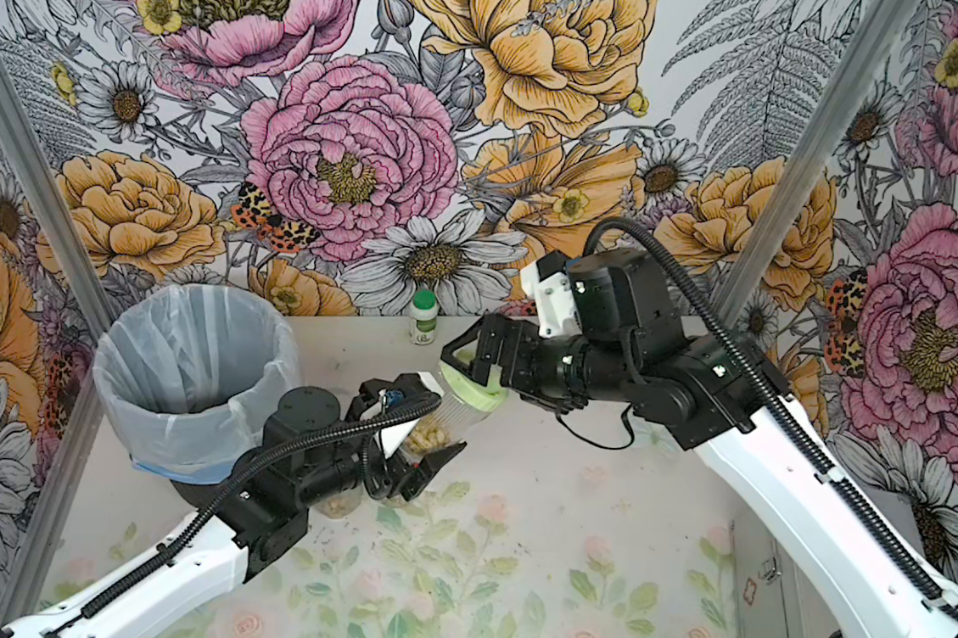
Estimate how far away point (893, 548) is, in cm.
42.1
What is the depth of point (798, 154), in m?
1.002
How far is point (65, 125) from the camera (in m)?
0.966
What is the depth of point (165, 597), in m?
0.491
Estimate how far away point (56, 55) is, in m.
0.892
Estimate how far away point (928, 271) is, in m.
0.800
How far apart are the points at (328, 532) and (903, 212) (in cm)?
88.9
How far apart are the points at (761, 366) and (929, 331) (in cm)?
52.9
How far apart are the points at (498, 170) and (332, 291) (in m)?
0.382
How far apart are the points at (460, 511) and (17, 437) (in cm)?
68.8
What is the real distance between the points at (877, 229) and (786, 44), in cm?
28.4
